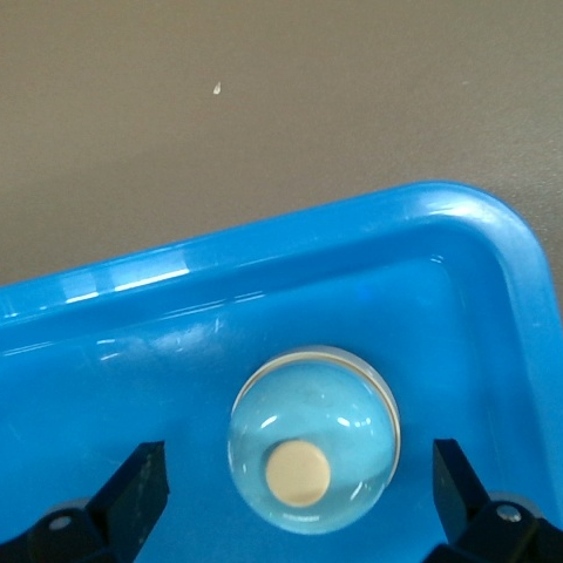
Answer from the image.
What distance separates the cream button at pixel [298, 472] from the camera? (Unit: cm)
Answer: 13.8 cm.
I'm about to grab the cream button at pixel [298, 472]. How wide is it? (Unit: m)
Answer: 0.019 m.
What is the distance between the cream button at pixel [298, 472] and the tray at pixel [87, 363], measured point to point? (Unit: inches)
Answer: 4.3 in.
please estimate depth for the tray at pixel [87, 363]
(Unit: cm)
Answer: 19.0 cm.
